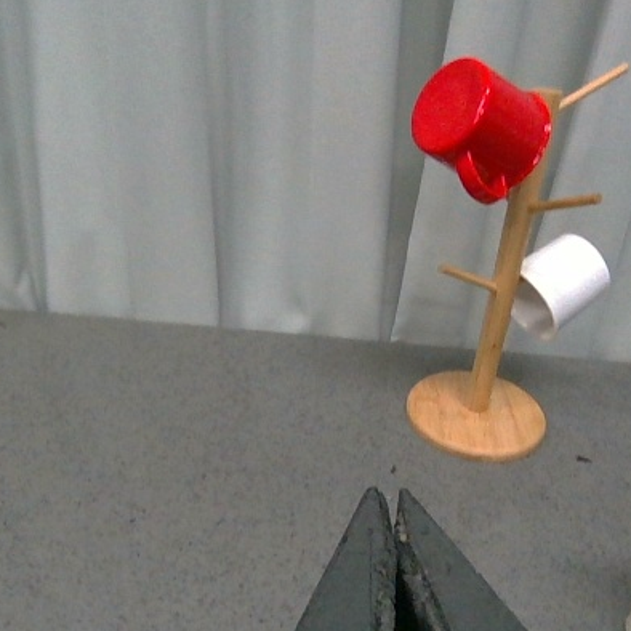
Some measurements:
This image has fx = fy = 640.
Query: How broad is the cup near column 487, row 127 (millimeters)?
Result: about 67 millimeters
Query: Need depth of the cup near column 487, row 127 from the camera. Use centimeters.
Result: about 40.7 centimeters
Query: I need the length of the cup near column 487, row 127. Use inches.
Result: about 3.7 inches
